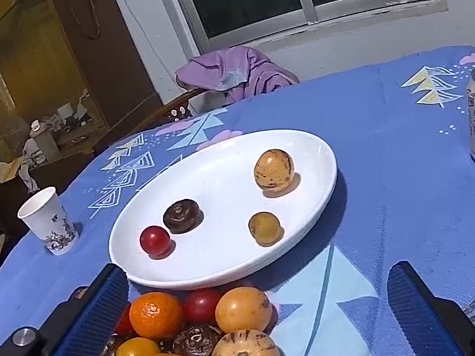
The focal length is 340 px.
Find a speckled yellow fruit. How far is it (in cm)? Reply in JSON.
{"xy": [273, 172], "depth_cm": 34.0}
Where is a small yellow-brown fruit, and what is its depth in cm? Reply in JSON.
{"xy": [264, 227], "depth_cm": 28.7}
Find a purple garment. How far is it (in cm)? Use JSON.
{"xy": [234, 72], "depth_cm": 116.6}
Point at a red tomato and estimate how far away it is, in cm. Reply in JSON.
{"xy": [154, 240], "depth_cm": 32.4}
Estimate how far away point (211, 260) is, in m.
0.306
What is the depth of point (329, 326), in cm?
21.4
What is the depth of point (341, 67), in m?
1.372
